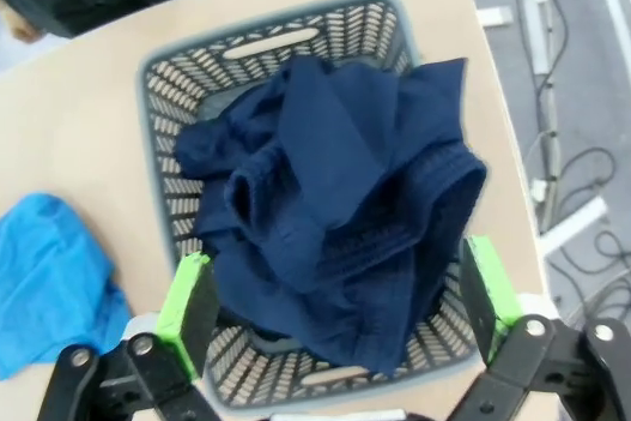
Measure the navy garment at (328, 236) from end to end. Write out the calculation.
Physical size ~ 20.0 cm
Edge pixels: (326, 357), (332, 67)
Size in pixels = sqrt((332 - 326)**2 + (357 - 67)**2) = 290 px
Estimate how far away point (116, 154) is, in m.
0.44
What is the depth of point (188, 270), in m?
0.12
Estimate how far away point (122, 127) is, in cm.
44.4
